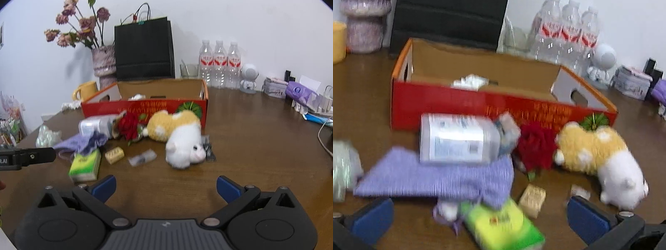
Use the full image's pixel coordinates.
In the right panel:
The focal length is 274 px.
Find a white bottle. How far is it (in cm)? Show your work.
Pixel: (458, 138)
Edges: (419, 138), (501, 140)
Size in the image = √((501 - 419)² + (140 - 138)²) = 82 px
Real size ≈ 8.6 cm
Distance = focal length × real size / size in the image = 274 × 8.6 / 82 = 28.7 cm
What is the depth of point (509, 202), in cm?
25.1
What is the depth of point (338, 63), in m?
0.531
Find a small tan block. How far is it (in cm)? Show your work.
Pixel: (532, 200)
Edges: (521, 195), (542, 206)
Size in the image = √((542 - 521)² + (206 - 195)²) = 24 px
Real size ≈ 2.4 cm
Distance = focal length × real size / size in the image = 274 × 2.4 / 24 = 27.4 cm
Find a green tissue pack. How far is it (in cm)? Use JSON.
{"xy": [504, 228], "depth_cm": 22.1}
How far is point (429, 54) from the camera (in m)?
0.526
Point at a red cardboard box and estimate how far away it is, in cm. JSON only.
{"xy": [482, 109], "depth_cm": 34.9}
